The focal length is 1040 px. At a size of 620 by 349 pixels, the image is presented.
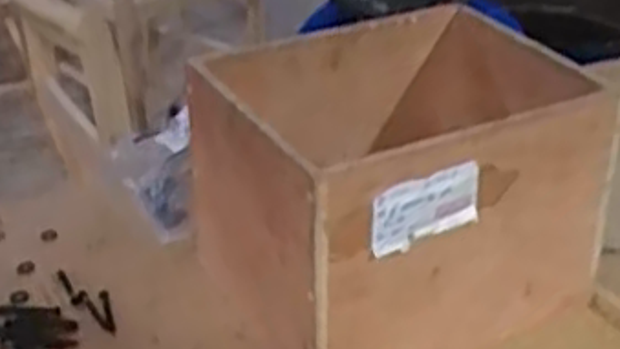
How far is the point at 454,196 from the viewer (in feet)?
2.864

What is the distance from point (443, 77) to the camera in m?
1.071

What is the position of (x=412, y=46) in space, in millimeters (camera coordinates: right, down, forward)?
(105, -132, 1075)

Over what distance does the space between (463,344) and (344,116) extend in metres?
0.271

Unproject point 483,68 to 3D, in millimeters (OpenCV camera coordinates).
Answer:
(177, -108, 1061)

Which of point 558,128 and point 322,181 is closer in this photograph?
point 322,181

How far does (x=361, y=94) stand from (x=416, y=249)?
24.4cm

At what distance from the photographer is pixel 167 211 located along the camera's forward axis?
1214 mm

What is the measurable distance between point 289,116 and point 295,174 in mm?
228

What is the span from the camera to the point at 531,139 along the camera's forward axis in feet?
2.911

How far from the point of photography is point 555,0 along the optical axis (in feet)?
8.856

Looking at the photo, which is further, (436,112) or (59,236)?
(59,236)

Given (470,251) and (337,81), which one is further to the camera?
(337,81)

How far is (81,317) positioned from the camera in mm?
1088

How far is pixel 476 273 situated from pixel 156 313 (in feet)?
1.104

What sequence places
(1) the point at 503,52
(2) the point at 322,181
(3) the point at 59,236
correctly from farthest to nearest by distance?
(3) the point at 59,236
(1) the point at 503,52
(2) the point at 322,181

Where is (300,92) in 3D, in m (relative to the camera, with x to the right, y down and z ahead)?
(-0.009, -0.083, 1.053)

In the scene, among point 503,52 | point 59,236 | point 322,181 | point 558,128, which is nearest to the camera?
point 322,181

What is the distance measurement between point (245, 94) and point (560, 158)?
0.316 m

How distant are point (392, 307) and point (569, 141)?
0.213 meters

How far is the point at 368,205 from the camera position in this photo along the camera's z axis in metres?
0.833

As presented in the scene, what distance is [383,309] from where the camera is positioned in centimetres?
90.7

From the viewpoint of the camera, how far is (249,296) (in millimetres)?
1007
